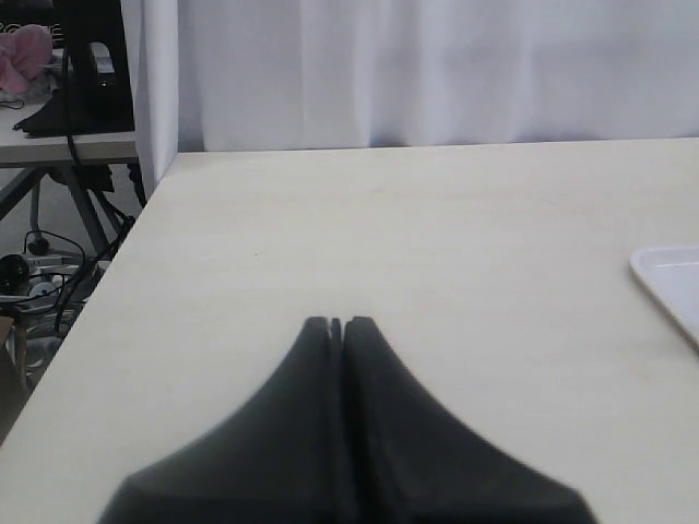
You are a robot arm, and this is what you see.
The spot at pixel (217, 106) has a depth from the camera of 66.4 cm.
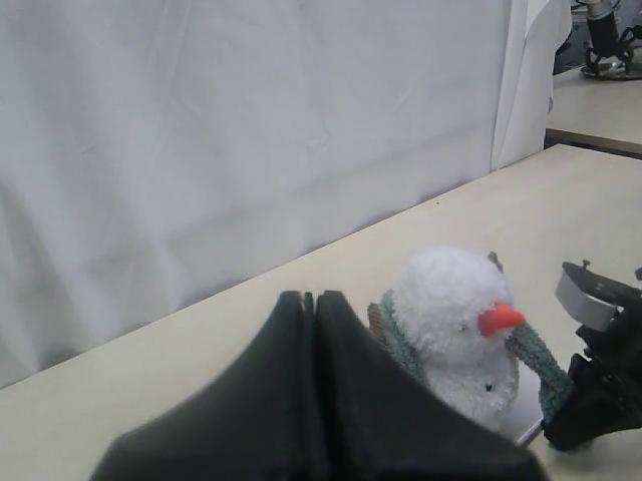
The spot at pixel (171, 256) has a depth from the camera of 71.5 cm.
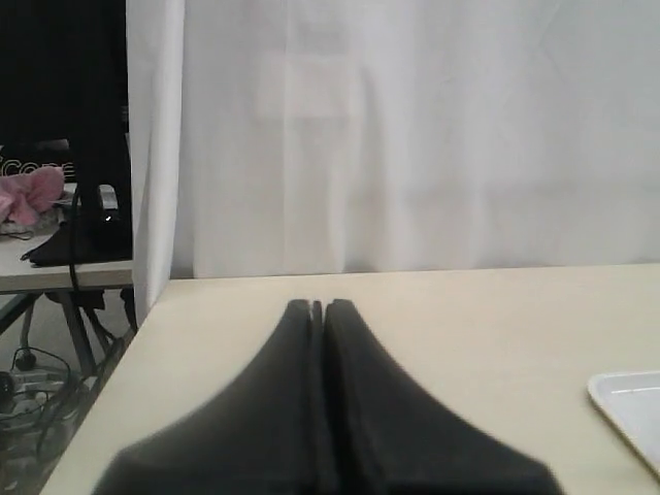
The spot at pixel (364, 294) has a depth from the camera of 67.8 cm.
